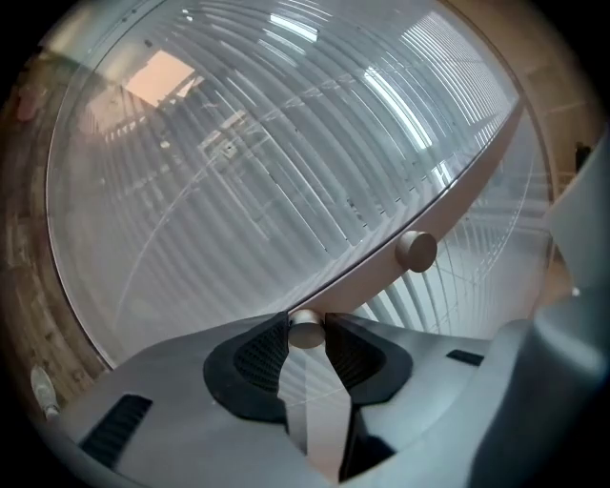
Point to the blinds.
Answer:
[238, 191]

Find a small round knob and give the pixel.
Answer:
[307, 331]

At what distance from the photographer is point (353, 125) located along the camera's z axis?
301 millimetres
